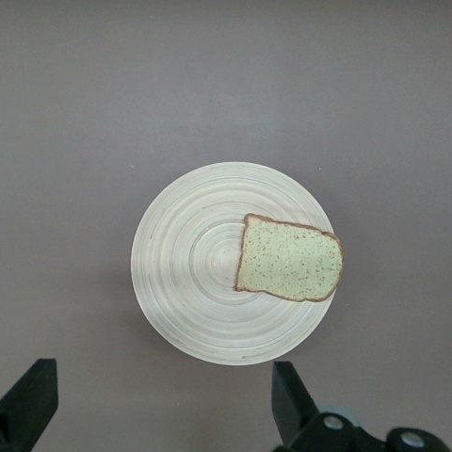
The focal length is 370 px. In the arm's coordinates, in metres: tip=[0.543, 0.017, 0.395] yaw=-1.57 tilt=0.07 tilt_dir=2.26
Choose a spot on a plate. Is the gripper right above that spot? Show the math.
Plate: pixel (187, 239)
Where the gripper would land: (197, 236)
Error right in the image ≈ -0.015 m
Error up in the image ≈ -0.004 m
Image right, in the arm's axes = (cos(yaw), sin(yaw)) = (cos(-1.57), sin(-1.57)) = (0.001, -1.000)
Image up, in the arm's axes = (-sin(yaw), cos(yaw)) = (1.000, 0.001)
Move = error right · image right + error up · image up = -0.015 · (0.001, -1.000) + (-0.004) · (1.000, 0.001) = (-0.004, 0.015) m
Target = tip + move = (0.543, 0.017) + (-0.004, 0.015) = (0.539, 0.032) m
Length of the move = √((-0.004)² + 0.015²) = 0.016 m
Lined up (within 0.02 m)? 0.016 < 0.02, so yes
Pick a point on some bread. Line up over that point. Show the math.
Bread: pixel (292, 261)
Where the gripper would land: (197, 236)
Error right in the image ≈ 0.134 m
Error up in the image ≈ -0.031 m
Image right, in the arm's axes = (cos(yaw), sin(yaw)) = (cos(-1.57), sin(-1.57)) = (0.001, -1.000)
Image up, in the arm's axes = (-sin(yaw), cos(yaw)) = (1.000, 0.001)
Move = error right · image right + error up · image up = 0.134 · (0.001, -1.000) + (-0.031) · (1.000, 0.001) = (-0.031, -0.134) m
Target = tip + move = (0.543, 0.017) + (-0.031, -0.134) = (0.512, -0.117) m
Length of the move = √((-0.031)² + (-0.134)²) = 0.138 m
Lined up before moving (within 0.02 m)? 0.138 ≥ 0.02, so no
